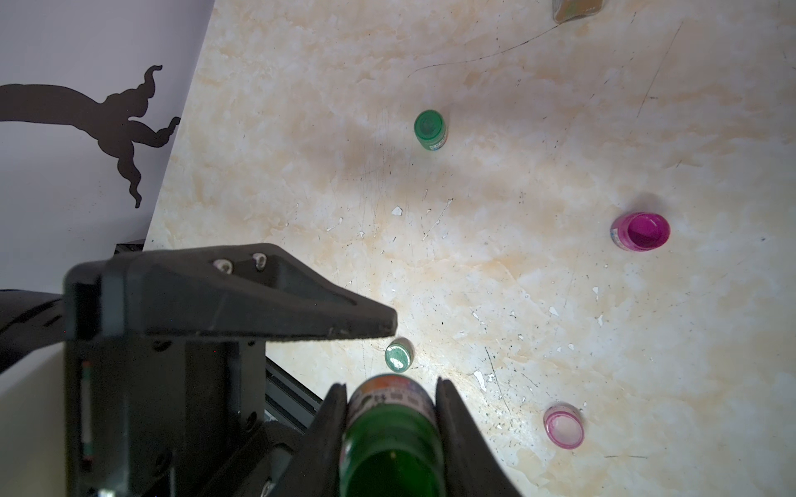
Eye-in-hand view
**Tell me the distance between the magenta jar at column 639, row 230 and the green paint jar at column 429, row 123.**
0.219 meters.

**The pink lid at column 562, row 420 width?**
0.034 meters.

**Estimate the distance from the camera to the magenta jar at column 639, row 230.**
0.248 meters.

